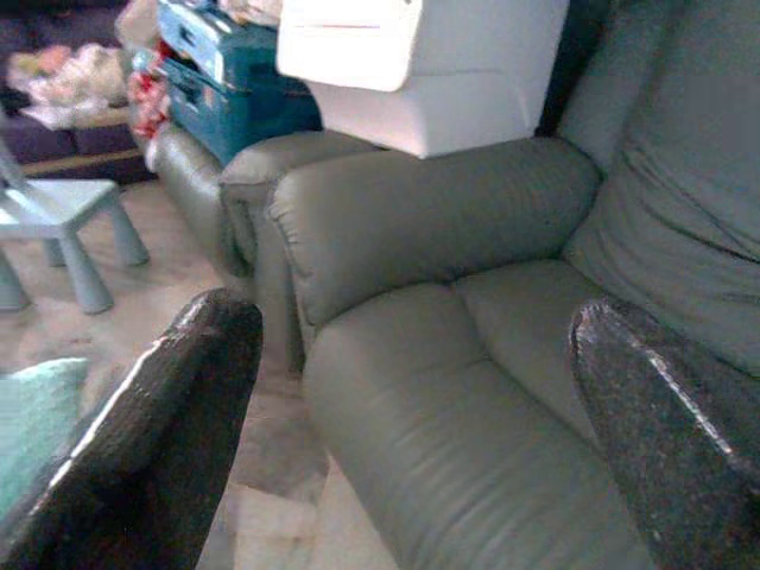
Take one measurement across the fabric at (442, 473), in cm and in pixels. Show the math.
Physical size: about 23.0 cm
Edges: (370, 516), (549, 411)
Size in pixels = sqrt((549 - 370)^2 + (516 - 411)^2) = 208 px
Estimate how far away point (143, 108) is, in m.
1.307
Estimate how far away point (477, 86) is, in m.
0.715
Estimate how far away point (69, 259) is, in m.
1.194
